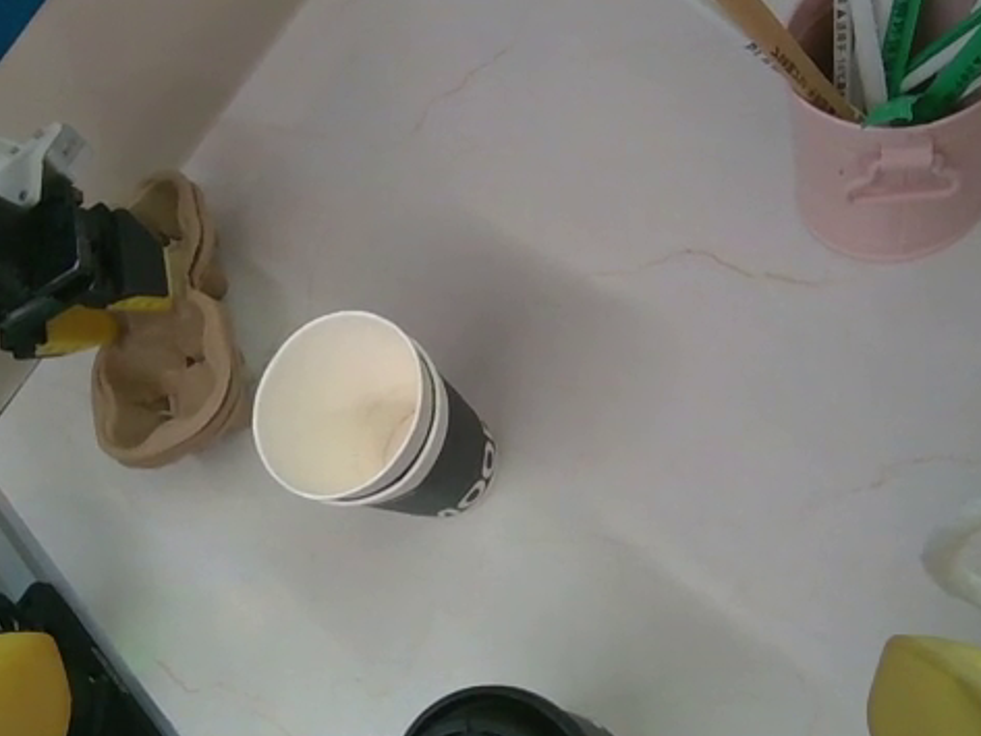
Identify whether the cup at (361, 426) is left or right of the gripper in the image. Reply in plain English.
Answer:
To grasp the cup at (361, 426), the jaws have to slide left.
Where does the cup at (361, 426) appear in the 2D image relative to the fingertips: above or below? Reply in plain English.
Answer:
The cup at (361, 426) appears above the fingertips in the 2D image.
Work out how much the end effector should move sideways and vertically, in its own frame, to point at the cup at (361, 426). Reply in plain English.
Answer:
Aligning the claw with the cup at (361, 426) in the gripper's own frame takes 6 cm to the left and 15 cm down.
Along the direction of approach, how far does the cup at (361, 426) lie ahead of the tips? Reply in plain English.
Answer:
Measured along the approach axis, the fingertips are short of the cup at (361, 426) by 32 cm.
